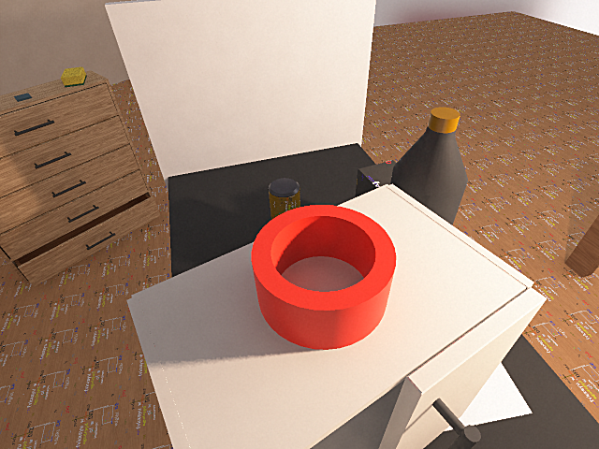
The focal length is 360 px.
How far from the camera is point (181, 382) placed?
238mm

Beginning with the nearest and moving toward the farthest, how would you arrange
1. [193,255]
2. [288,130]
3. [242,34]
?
[193,255] < [242,34] < [288,130]

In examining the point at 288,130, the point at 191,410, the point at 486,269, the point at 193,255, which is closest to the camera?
the point at 191,410

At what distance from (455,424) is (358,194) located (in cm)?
38.8

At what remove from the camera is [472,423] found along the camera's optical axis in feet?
1.440

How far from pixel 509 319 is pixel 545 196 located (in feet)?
6.801

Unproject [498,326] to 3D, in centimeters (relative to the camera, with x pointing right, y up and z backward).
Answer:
(14.7, -7.6, -26.2)

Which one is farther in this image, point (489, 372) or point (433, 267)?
point (489, 372)

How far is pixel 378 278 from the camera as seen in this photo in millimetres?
238

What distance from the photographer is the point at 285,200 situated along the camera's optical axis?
585mm

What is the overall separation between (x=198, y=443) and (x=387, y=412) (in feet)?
1.006

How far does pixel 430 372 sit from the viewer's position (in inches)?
9.37

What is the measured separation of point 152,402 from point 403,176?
118.5 cm

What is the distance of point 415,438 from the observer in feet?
1.077

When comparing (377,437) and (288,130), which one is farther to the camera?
(288,130)

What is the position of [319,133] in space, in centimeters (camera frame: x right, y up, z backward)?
(5.1, 23.3, -91.0)

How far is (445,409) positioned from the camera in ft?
0.868

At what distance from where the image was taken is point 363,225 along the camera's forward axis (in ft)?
0.909

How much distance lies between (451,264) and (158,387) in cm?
24.8

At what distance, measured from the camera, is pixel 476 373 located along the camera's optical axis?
307 mm

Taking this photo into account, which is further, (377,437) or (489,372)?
(377,437)

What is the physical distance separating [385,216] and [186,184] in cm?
60.2

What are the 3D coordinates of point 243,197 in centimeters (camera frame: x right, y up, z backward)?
(-12.4, 6.0, -79.5)
